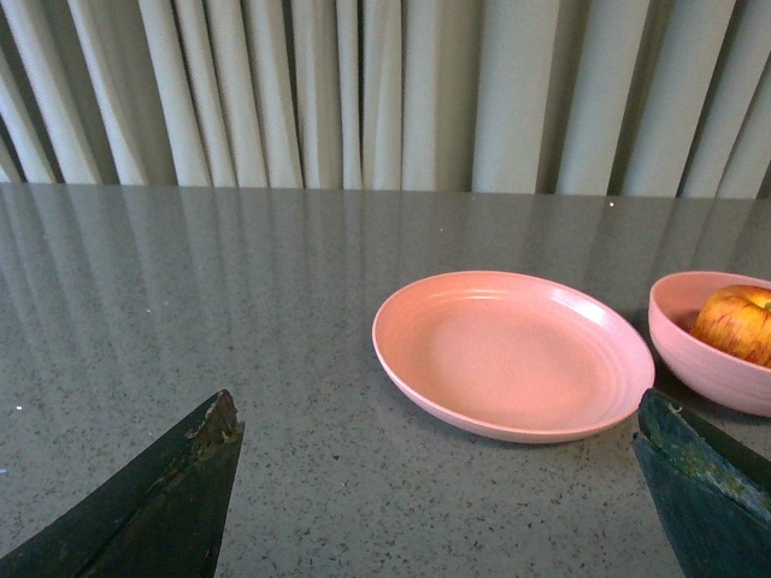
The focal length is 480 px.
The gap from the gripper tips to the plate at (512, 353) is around 27.7 centimeters.
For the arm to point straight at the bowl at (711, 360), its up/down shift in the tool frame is 10.5 centimeters down.
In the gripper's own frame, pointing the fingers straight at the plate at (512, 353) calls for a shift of 8.8 centimeters to the right and 15.0 centimeters down.
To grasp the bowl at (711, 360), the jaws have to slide right.
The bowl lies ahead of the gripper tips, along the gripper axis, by 14.8 centimeters.
